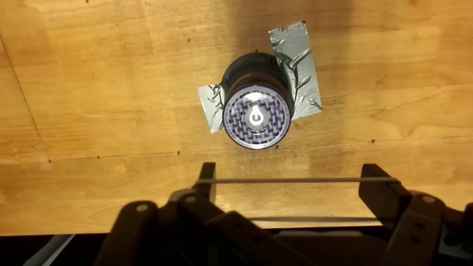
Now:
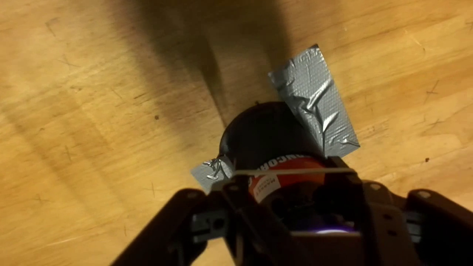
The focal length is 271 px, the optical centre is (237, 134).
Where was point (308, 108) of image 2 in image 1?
[290, 65]
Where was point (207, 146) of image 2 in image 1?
[215, 73]
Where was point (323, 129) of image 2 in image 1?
[297, 86]
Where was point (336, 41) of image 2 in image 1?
[318, 22]
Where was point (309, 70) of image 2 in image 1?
[296, 37]
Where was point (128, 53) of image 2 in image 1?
out of view
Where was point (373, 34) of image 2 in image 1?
[343, 25]
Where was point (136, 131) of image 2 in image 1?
[173, 45]
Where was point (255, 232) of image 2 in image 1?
on the gripper
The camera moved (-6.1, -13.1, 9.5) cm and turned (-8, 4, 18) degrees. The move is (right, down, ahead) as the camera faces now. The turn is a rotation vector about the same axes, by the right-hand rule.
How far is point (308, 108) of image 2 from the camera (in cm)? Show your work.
In image 1: (290, 65)
Lens distortion: small
Corrected for the turn = (290, 65) rotated by (8, -4, -18) degrees = (242, 13)
Shift in y = 13 - 108 = -95 px
Pixels from centre = 13 - 134 = -121 px
Depth = (focal length * move down - pixels from centre * move ahead) / shift = (271 * (-13.1) - (-121) * 9.5) / (-95) = (-3550.1 - (-1149.5)) / (-95) = -2400.6 / (-95) = 25.3 cm
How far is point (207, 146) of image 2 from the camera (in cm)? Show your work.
In image 1: (215, 73)
Lens distortion: small
Corrected for the turn = (215, 73) rotated by (8, -4, -18) degrees = (170, 45)
Shift in y = 45 - 146 = -101 px
Pixels from centre = 45 - 134 = -89 px
Depth = (focal length * move down - pixels from centre * move ahead) / shift = (271 * (-13.1) - (-89) * 9.5) / (-101) = (-3550.1 - (-845.5)) / (-101) = -2704.6 / (-101) = 26.8 cm
